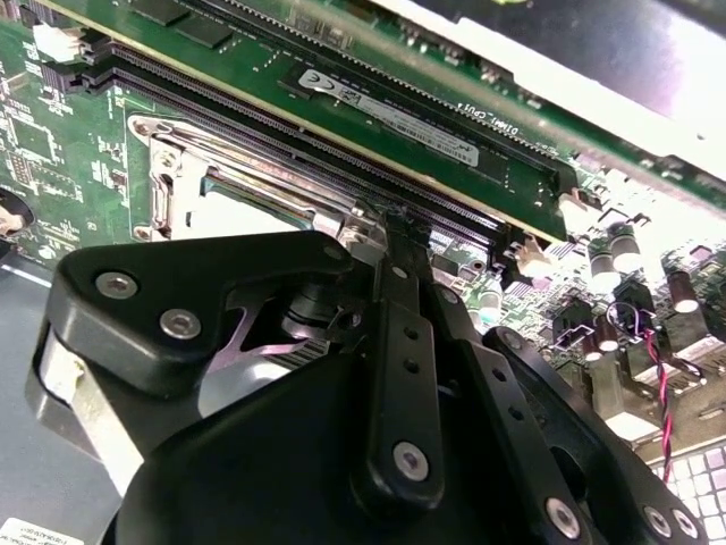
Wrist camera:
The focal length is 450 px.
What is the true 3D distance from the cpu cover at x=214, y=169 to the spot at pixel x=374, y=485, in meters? 0.125 m
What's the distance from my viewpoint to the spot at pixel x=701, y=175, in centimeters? 5.2 cm
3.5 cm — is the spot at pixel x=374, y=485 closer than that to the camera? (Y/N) N
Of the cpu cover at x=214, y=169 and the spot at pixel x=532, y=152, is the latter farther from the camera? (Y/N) N
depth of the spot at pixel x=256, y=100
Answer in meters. 0.098 m
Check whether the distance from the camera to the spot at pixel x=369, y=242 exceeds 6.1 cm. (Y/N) Y
